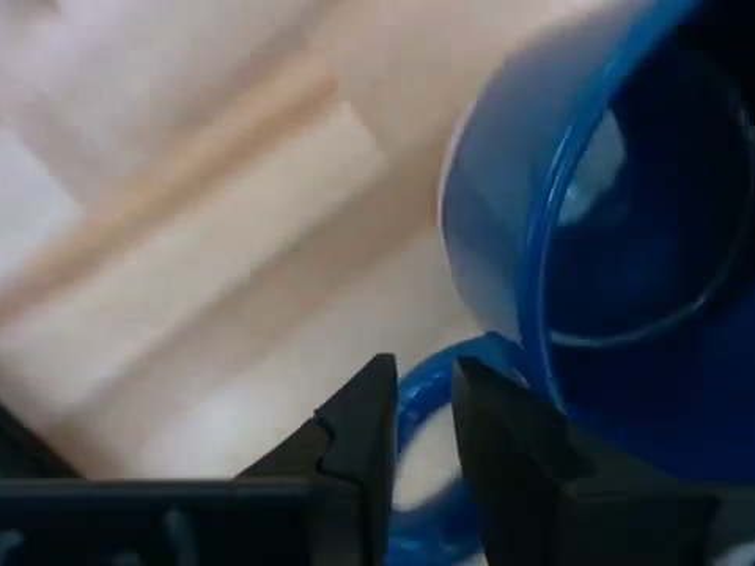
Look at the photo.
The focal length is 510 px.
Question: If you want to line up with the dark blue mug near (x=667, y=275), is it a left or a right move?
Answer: Right.

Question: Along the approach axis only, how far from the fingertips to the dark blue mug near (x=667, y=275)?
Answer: Approximately 0.075 meters.

